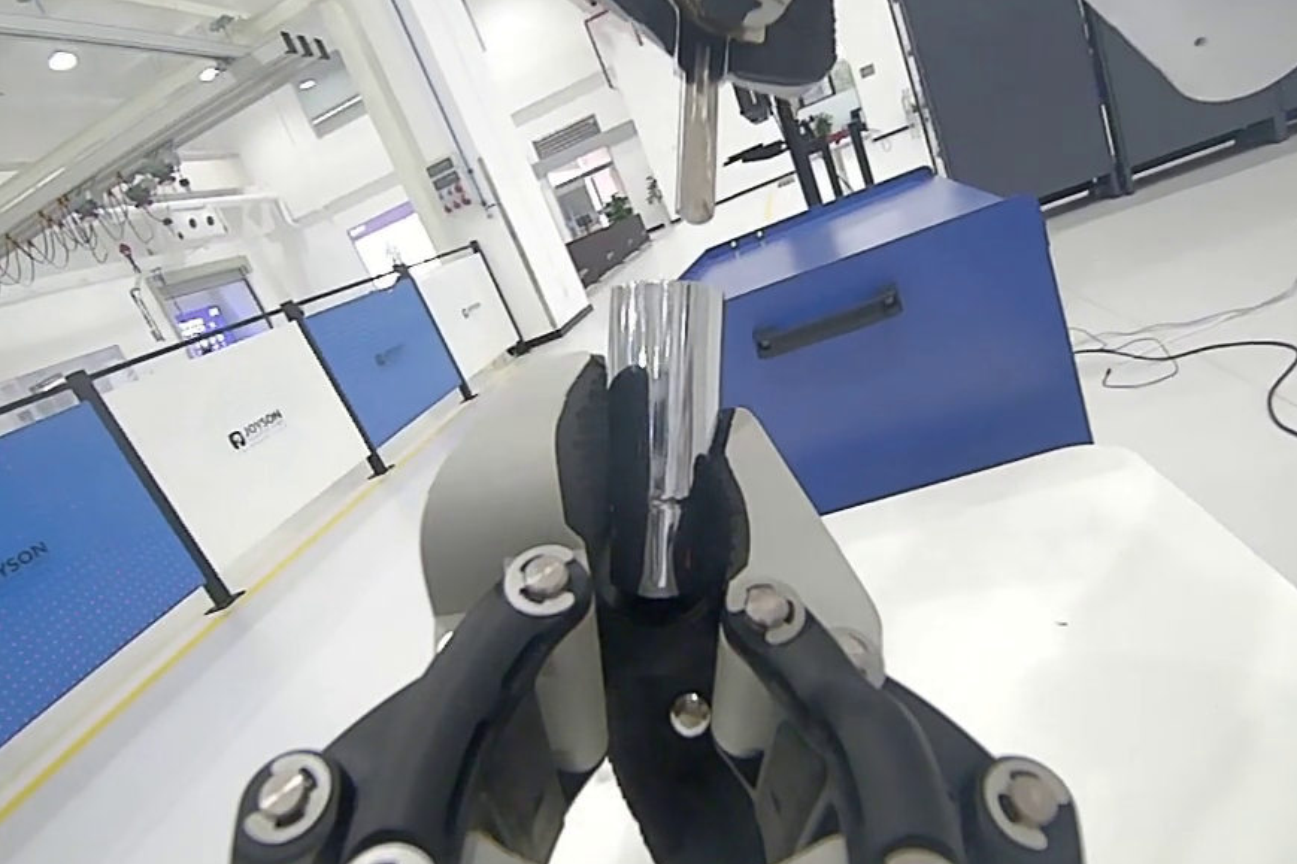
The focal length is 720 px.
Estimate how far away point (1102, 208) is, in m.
3.719
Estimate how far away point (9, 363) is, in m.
4.691
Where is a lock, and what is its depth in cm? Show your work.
Pixel: (660, 372)
Endpoints: (655, 591), (665, 281)
Size in the image = √((665 − 655)² + (591 − 281)²) = 310 px
Actual size ≈ 4.9 cm
Depth = focal length × actual size ÷ size in the image = 720 × 4.9 ÷ 310 = 11.4 cm
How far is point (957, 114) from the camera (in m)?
3.873
